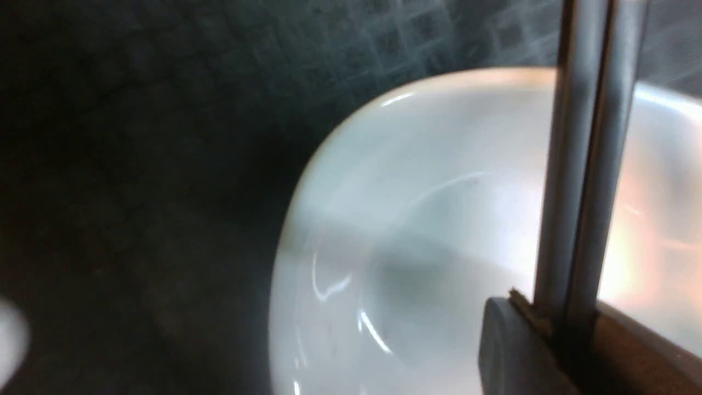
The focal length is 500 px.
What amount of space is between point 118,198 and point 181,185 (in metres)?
0.019

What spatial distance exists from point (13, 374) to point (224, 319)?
0.234ft

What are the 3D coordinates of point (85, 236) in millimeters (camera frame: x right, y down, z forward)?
(-83, 9, 151)

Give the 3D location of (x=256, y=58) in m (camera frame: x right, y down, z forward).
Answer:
(-0.029, -0.041, 0.138)

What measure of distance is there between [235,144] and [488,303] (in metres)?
0.084

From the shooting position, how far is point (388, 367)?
144 mm

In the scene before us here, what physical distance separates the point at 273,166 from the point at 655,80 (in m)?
0.112

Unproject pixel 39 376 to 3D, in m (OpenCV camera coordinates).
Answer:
(-0.104, 0.055, 0.160)

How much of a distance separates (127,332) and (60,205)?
44 mm

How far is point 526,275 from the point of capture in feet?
0.465

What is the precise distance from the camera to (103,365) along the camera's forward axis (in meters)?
0.161

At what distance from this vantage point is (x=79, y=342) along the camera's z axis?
6.24 inches

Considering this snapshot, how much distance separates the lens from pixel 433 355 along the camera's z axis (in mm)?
146

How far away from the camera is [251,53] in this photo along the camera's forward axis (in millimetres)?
137

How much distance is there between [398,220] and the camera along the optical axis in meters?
0.135

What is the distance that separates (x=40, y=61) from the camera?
0.454 ft

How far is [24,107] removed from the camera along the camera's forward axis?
0.141 m

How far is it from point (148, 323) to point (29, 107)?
2.85 inches
